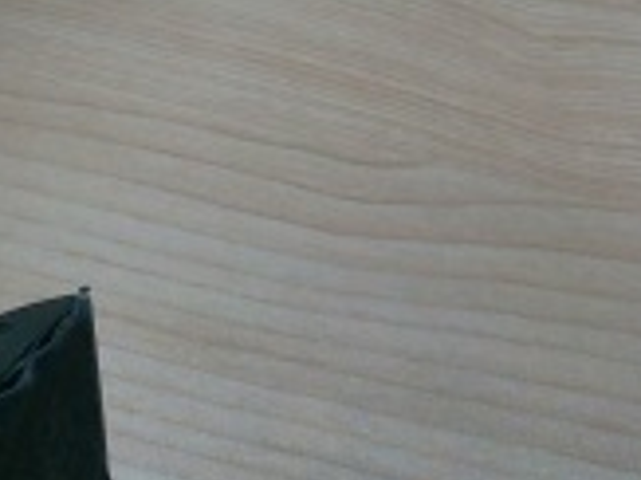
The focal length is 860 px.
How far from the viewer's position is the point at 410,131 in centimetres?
18.4

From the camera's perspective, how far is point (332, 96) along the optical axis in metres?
0.191

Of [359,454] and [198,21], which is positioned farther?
[198,21]

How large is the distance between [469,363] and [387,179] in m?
0.045

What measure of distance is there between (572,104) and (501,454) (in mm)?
86

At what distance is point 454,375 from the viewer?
5.85 inches

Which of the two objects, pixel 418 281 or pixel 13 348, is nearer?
pixel 13 348

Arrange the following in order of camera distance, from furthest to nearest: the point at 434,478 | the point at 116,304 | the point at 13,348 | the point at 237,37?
1. the point at 237,37
2. the point at 116,304
3. the point at 434,478
4. the point at 13,348

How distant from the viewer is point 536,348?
0.497 feet

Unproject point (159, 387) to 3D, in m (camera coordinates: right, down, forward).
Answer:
(-0.027, 0.026, 0.149)

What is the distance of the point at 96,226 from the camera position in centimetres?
17.1

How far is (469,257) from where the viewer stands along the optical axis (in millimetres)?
164

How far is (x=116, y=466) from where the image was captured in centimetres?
14.1

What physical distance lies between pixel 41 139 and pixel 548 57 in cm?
11.4

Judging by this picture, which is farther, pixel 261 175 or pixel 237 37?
pixel 237 37

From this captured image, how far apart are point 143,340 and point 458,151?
7.5cm

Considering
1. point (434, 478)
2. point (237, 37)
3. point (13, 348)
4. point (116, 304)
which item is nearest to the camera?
point (13, 348)

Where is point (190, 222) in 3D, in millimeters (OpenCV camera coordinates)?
(-25, -3, 171)

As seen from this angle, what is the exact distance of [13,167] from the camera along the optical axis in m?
0.180

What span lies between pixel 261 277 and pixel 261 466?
38 mm

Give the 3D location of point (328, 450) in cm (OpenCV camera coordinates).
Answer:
(0.2, 3.5, 14.1)

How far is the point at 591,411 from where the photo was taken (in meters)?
0.144

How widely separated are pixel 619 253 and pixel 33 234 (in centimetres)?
11.4
